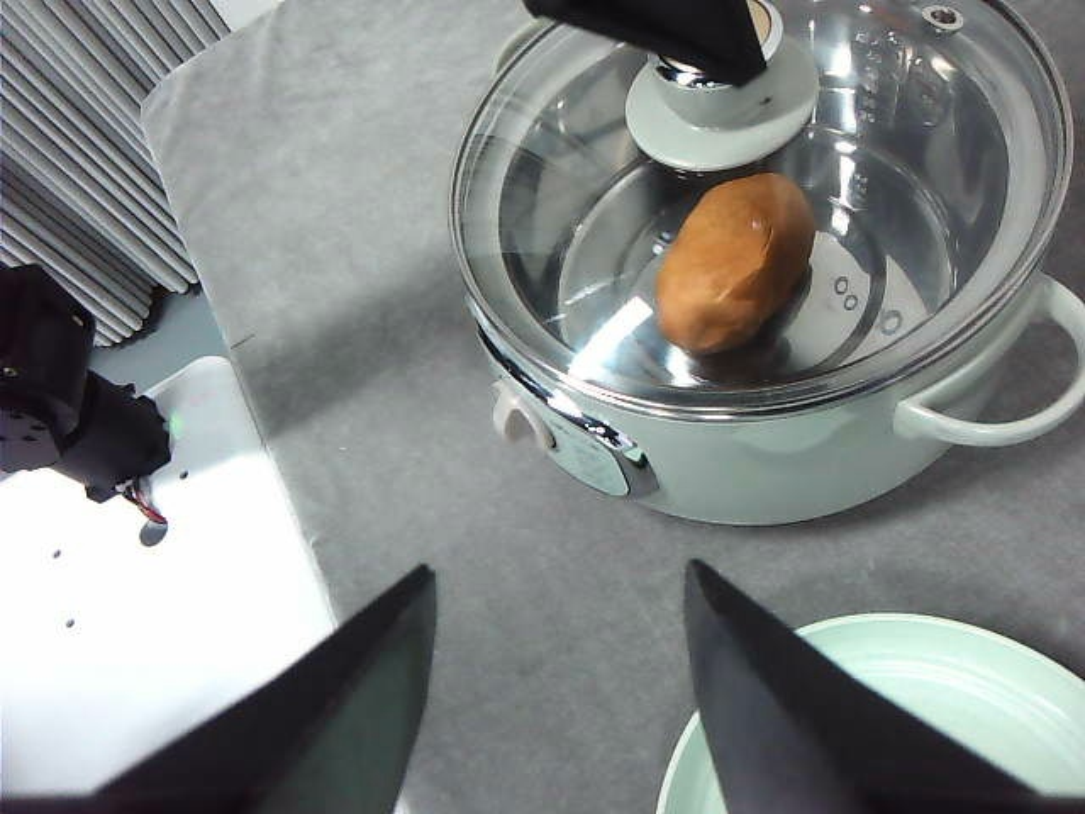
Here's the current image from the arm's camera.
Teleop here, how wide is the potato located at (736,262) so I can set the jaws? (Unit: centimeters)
5.9 centimeters.
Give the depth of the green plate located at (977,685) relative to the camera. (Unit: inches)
12.6 inches.
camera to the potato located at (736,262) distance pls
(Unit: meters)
0.329 meters.
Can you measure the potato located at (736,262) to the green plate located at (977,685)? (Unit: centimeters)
20.3 centimeters.
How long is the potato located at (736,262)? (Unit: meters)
0.089 meters.
